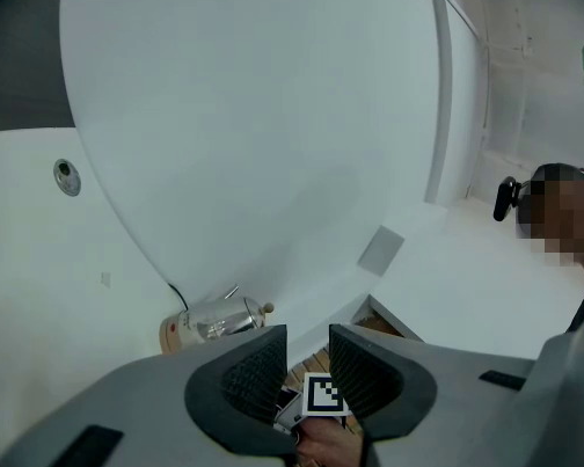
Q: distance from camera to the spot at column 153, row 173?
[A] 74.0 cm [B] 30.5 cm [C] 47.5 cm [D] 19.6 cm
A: [B]
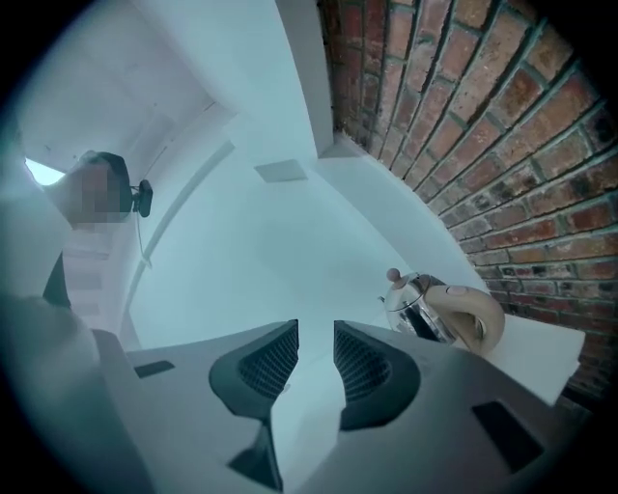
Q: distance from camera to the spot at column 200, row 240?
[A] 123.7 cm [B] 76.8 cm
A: [B]
